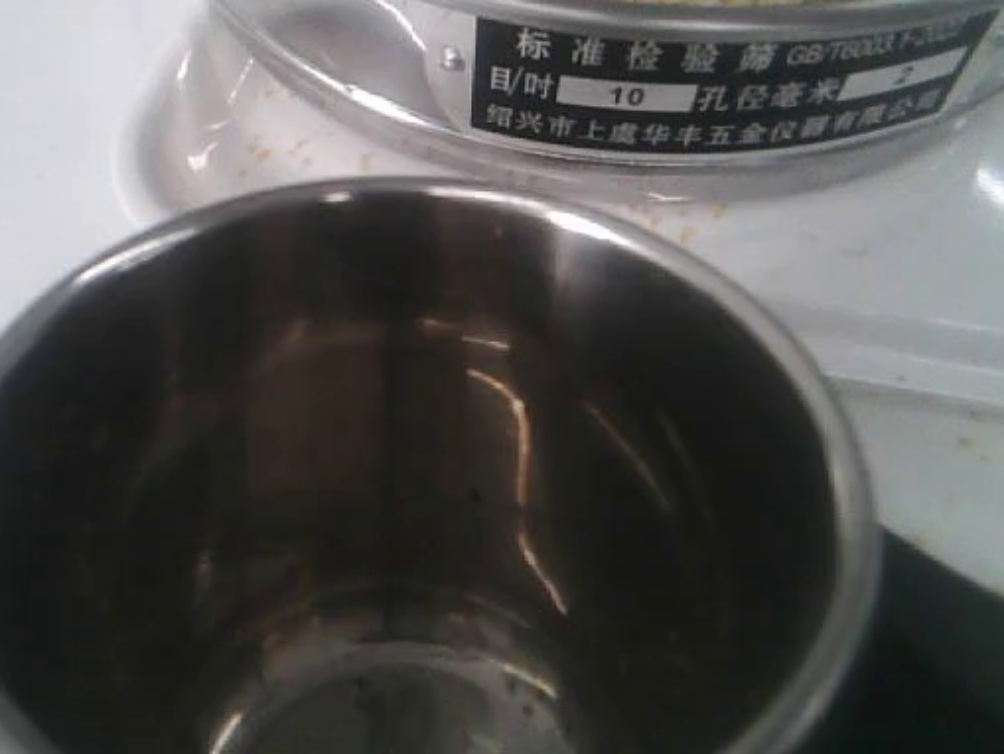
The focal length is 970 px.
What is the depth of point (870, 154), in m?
0.17
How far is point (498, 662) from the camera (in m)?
0.12
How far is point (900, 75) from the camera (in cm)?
15.0
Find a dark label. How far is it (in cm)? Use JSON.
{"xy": [574, 91], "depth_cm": 14.9}
